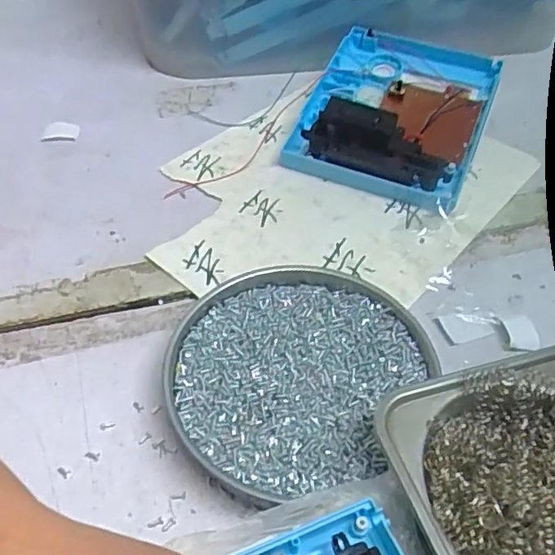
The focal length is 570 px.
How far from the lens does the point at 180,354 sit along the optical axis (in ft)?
0.988

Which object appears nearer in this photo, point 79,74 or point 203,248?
point 203,248

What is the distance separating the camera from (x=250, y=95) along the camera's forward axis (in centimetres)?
51.7

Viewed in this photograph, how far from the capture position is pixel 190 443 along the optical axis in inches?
10.76

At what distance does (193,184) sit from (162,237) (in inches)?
2.31

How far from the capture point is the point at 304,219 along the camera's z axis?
394 mm

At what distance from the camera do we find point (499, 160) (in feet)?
1.500

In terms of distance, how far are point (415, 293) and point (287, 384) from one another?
0.353ft

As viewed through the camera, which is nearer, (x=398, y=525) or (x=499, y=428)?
(x=398, y=525)

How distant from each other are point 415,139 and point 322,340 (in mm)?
173

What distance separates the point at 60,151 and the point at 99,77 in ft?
0.386

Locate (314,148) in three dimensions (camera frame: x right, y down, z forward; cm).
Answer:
(2.7, -9.5, 42.5)

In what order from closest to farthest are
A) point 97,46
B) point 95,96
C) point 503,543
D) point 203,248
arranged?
point 503,543 → point 203,248 → point 95,96 → point 97,46

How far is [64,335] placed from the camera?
328mm

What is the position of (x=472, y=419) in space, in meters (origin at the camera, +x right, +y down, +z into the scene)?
(0.088, 0.064, 0.259)

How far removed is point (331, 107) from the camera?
0.407m

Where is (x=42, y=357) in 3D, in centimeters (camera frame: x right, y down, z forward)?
(-13.0, 4.5, 31.8)

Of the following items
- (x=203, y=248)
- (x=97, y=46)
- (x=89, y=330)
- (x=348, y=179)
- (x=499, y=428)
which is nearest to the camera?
(x=499, y=428)

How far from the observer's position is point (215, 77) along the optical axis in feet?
1.750

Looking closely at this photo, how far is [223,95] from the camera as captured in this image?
0.512 meters

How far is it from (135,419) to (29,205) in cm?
19.3

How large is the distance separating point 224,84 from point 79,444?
357 millimetres

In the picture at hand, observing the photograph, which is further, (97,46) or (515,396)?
(97,46)
